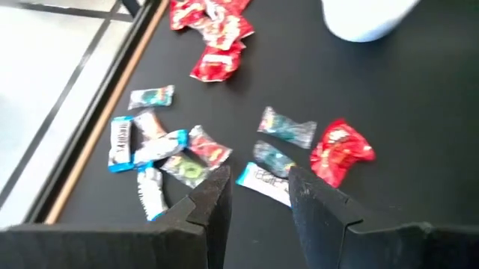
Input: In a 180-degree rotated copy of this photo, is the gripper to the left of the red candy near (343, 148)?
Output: no
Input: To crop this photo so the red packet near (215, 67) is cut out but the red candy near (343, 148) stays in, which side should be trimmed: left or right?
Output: left
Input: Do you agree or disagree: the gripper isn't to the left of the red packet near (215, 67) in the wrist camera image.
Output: agree
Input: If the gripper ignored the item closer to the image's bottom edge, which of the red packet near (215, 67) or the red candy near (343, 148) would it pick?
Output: the red packet
